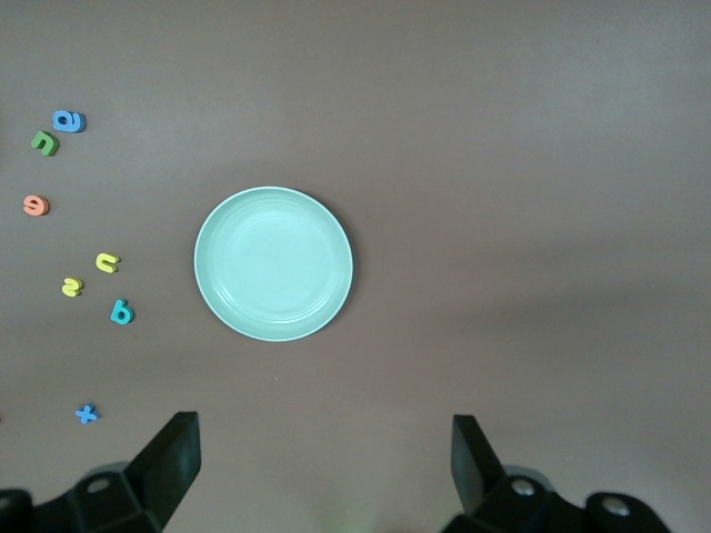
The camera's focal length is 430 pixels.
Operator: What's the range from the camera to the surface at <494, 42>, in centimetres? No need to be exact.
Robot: Roughly 50 cm from the viewpoint.
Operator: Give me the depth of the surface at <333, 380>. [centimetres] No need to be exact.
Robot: Roughly 60 cm from the viewpoint.
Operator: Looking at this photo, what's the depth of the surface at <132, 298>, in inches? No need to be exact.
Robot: The camera is 23 in from the surface at <132, 298>.
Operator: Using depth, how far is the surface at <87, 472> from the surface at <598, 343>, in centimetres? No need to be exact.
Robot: That's roughly 76 cm.
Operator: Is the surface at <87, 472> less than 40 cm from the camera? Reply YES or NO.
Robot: NO.
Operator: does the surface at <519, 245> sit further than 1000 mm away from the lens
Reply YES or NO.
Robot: NO.
